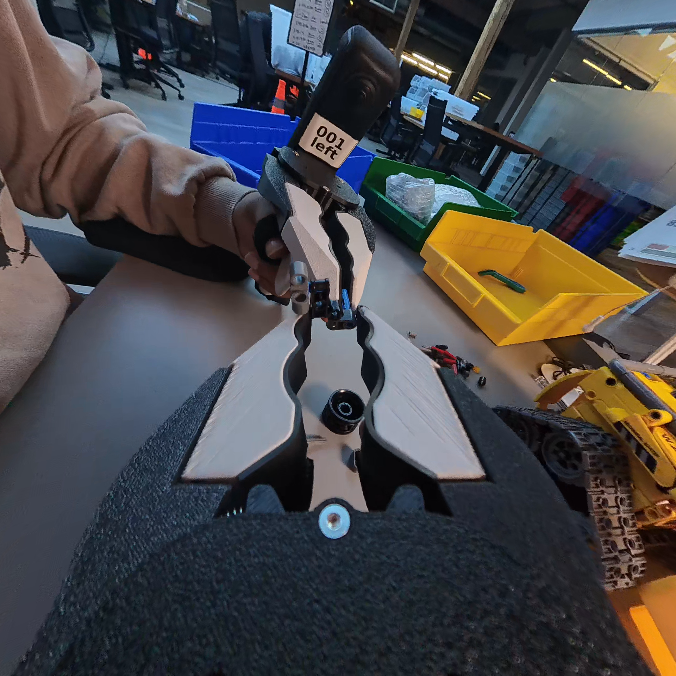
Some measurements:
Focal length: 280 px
the point at (637, 359) depth (from camera)	227 centimeters
the point at (149, 92) distance from the point at (555, 350)	496 centimeters
extra depth of the point at (671, 144) over the point at (122, 319)	292 centimeters
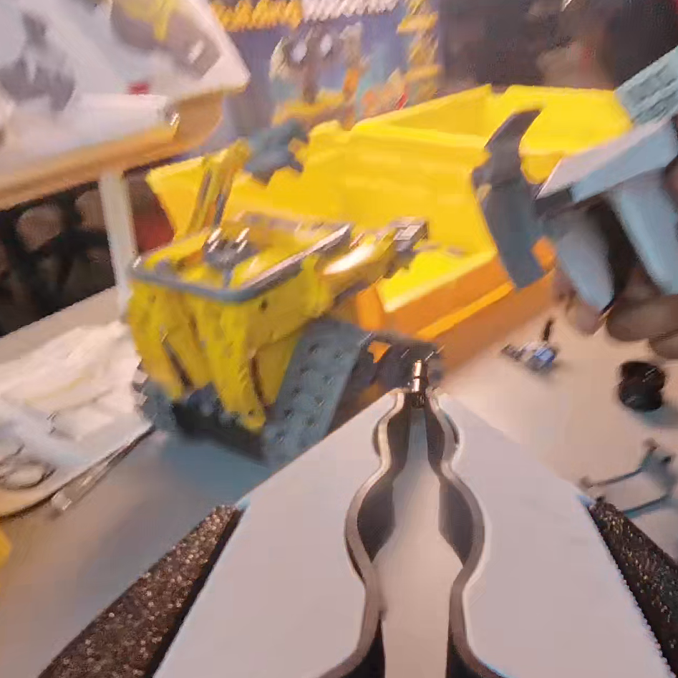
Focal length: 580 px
the point at (462, 26) depth (from camera)	78 centimeters
the point at (648, 454) distance from the point at (573, 180)	17 centimeters
extra depth of the point at (665, 2) over the point at (573, 180)	8 centimeters
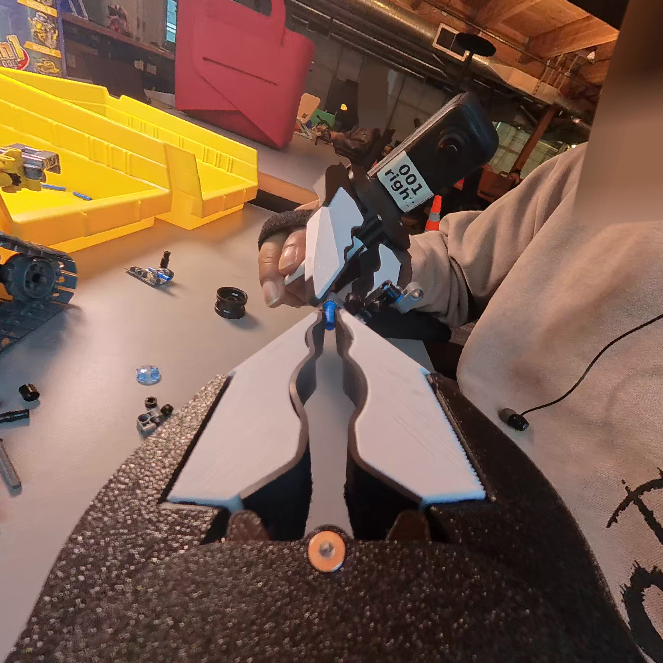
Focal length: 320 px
the point at (162, 0) depth (from camera)	382 centimeters
the point at (16, 278) distance from the point at (499, 379)	38 centimeters
extra depth of the point at (147, 28) over the point at (286, 347)	363 centimeters
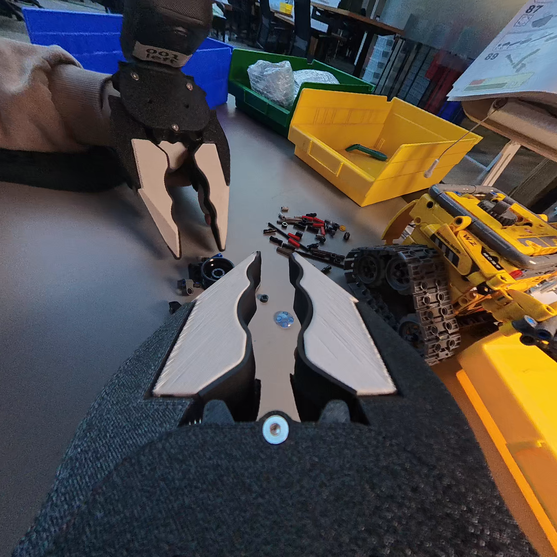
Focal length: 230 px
the point at (447, 58) depth (from camera)	362 centimeters
the point at (447, 58) distance from the point at (345, 310)	556 centimeters
